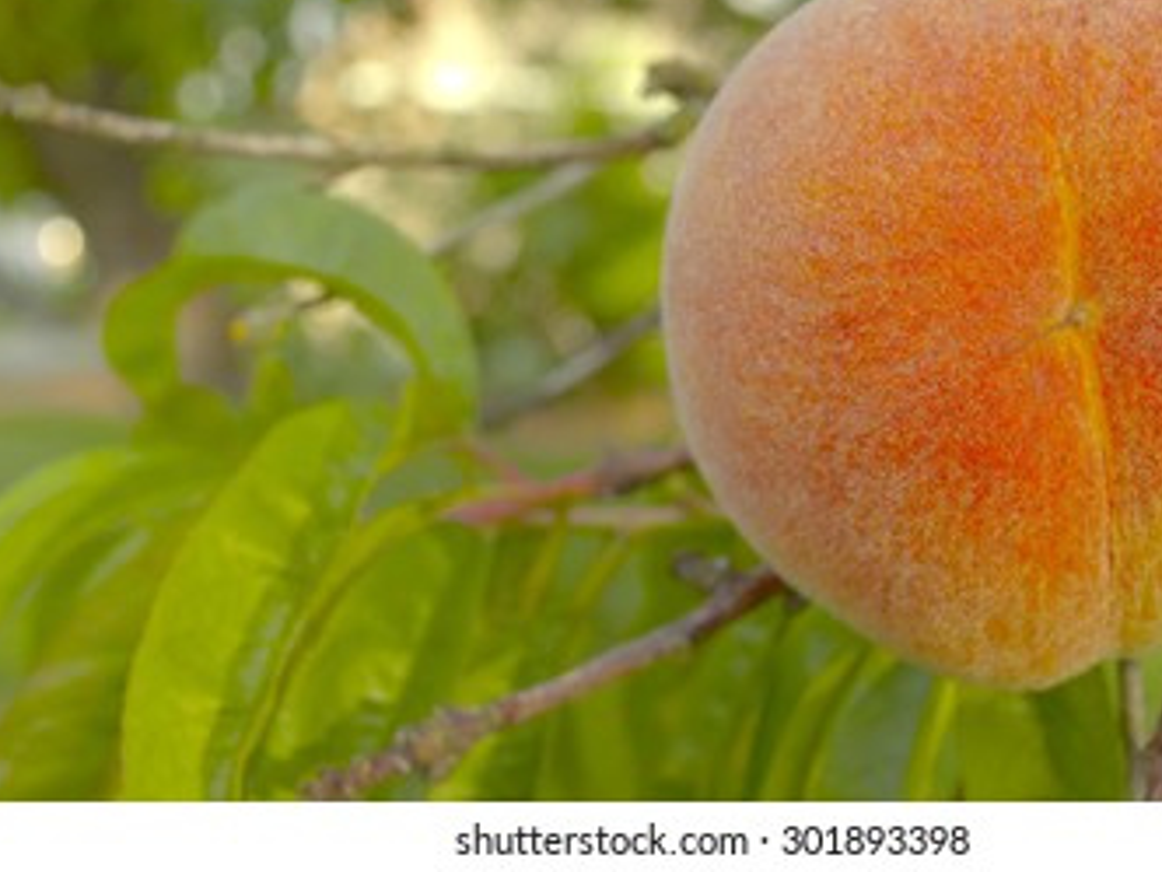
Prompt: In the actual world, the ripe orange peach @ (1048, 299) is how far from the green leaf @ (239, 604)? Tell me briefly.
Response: approx 9.2cm

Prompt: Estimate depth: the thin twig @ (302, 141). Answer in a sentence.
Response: It's about 35.6cm away.

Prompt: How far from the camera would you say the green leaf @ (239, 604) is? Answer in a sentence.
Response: It's about 29.3cm away.

